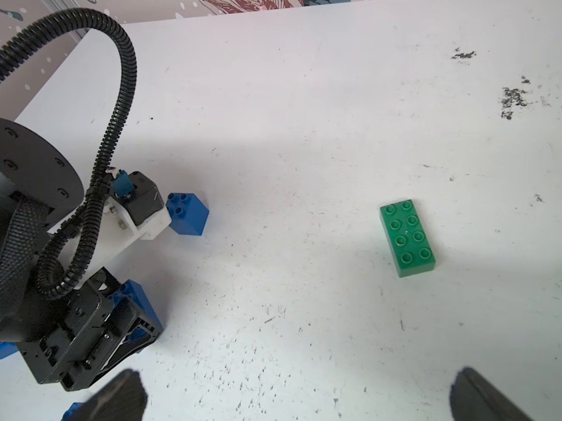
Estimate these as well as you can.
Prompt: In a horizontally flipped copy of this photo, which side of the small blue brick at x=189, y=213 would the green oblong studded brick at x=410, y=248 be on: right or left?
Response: left

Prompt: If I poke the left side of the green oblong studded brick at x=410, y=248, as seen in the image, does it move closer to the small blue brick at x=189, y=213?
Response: no

